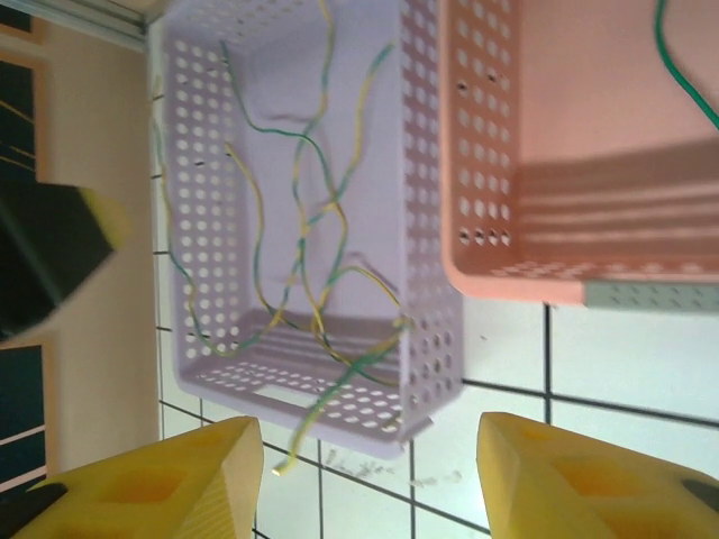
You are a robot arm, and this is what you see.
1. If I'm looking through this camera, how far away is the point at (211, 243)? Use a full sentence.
From the lens, the point at (211, 243) is about 422 millimeters away.
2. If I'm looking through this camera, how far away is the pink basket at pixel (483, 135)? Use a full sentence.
From the lens, the pink basket at pixel (483, 135) is about 237 millimeters away.
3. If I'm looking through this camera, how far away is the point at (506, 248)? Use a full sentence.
From the lens, the point at (506, 248) is about 258 millimeters away.
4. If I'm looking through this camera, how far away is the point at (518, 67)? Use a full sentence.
From the lens, the point at (518, 67) is about 267 millimeters away.
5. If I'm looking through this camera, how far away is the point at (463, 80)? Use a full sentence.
From the lens, the point at (463, 80) is about 221 millimeters away.
